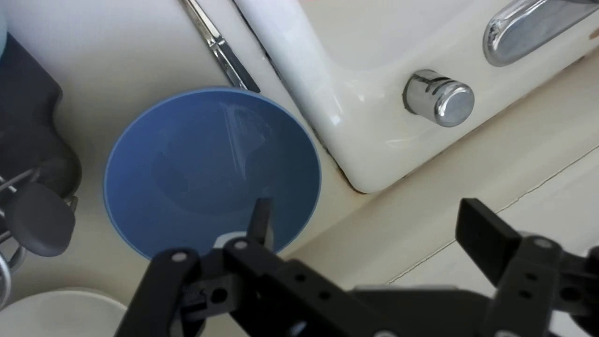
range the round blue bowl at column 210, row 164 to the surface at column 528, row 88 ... 35.3 cm
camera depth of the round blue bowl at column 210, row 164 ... 32.4 cm
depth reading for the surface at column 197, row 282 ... 10.7 cm
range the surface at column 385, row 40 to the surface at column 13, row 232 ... 30.6 cm
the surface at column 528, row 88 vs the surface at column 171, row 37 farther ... the surface at column 528, row 88
